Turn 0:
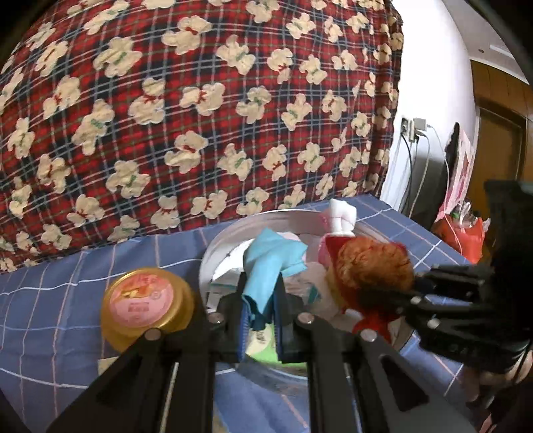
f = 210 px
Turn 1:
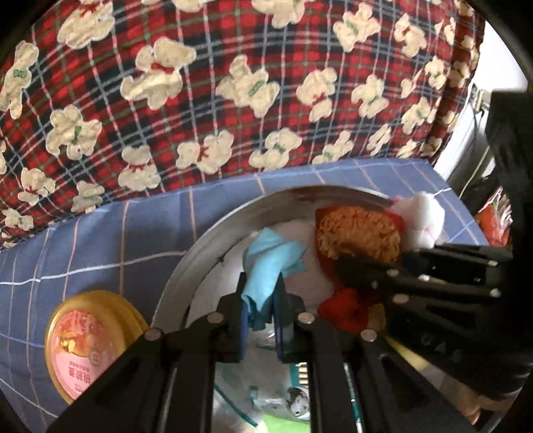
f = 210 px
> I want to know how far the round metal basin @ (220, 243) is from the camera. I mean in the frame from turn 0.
approximately 26.6 centimetres
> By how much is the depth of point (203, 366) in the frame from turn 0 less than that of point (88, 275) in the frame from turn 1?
11.2 centimetres
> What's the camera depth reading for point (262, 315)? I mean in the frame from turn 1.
approximately 9.4 centimetres
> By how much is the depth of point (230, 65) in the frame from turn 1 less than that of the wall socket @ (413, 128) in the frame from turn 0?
43.5 centimetres
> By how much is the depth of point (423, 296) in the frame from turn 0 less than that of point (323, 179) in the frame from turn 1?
18.3 centimetres
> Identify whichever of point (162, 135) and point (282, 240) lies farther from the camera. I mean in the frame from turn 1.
point (162, 135)
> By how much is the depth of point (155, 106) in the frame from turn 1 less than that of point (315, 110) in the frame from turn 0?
23.2 centimetres
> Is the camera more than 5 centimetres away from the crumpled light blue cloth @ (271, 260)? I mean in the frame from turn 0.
yep
